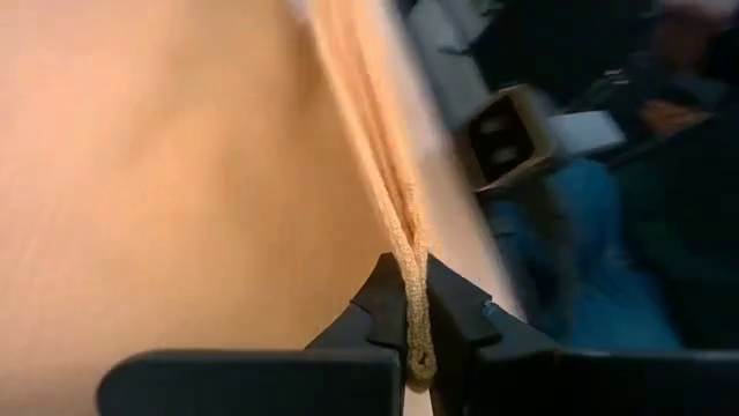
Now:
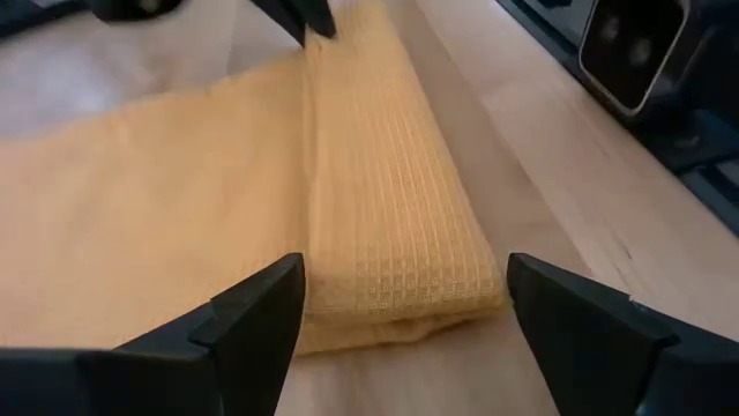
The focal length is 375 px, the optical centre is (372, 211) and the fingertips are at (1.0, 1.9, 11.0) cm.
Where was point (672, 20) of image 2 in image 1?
[528, 146]
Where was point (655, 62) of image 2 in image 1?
[508, 166]
